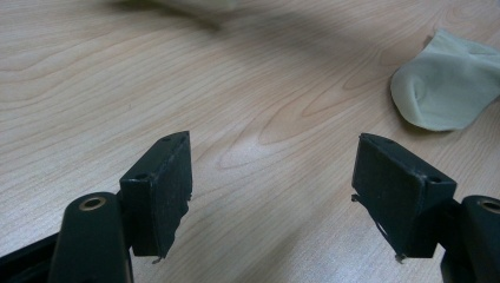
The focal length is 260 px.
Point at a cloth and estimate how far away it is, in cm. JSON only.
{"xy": [445, 85], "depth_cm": 21.5}
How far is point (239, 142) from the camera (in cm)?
14.5
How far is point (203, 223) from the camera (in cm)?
11.5
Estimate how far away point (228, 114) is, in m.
0.155
